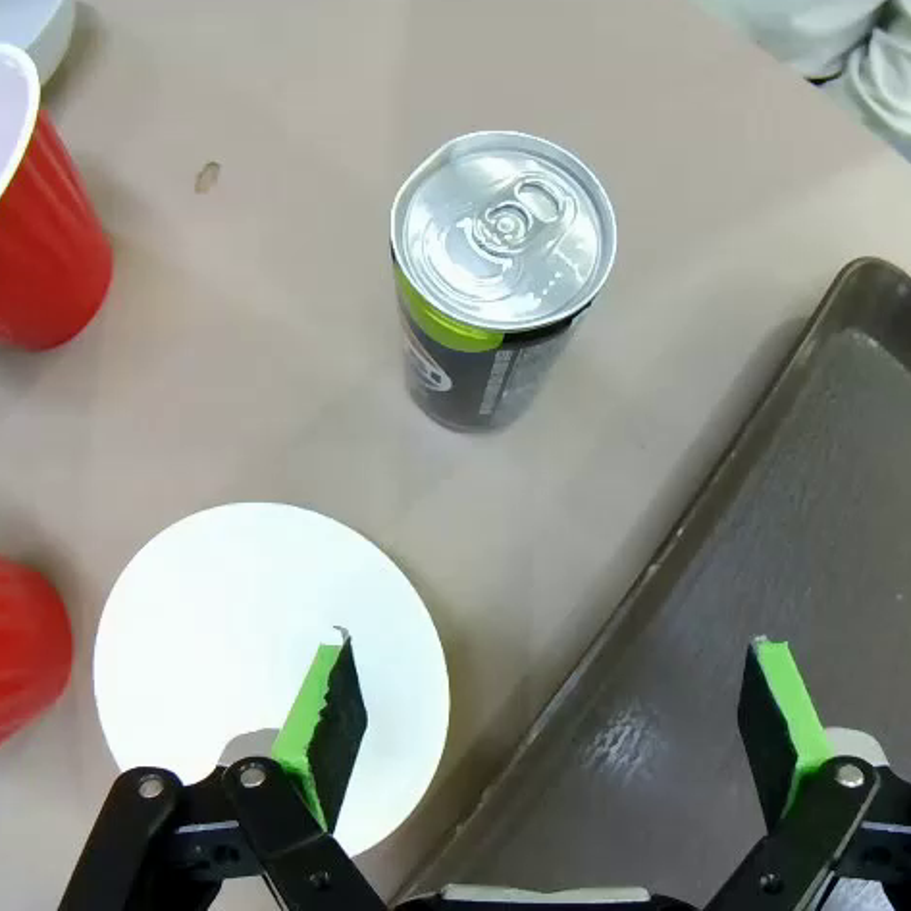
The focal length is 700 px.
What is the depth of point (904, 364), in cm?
28.6
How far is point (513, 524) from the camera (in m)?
0.255
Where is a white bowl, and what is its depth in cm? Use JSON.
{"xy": [26, 16], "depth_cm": 23.9}
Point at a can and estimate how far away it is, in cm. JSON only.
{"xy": [501, 218], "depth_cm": 15.0}
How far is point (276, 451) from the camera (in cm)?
24.8
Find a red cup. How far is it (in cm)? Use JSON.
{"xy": [14, 247], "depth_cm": 16.5}
